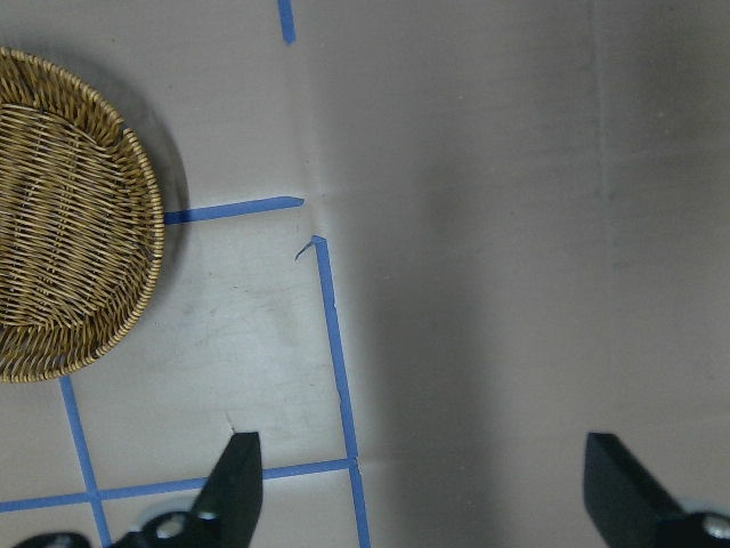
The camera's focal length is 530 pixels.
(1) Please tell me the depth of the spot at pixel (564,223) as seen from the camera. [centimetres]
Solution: 43.5 centimetres
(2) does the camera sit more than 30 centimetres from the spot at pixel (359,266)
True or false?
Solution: true
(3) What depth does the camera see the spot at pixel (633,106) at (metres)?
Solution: 0.421 metres
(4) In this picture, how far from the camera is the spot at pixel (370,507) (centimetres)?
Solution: 47.6 centimetres
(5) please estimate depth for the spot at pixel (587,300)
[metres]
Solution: 0.446 metres
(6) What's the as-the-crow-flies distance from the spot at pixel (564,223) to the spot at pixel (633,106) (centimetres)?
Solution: 10.5 centimetres
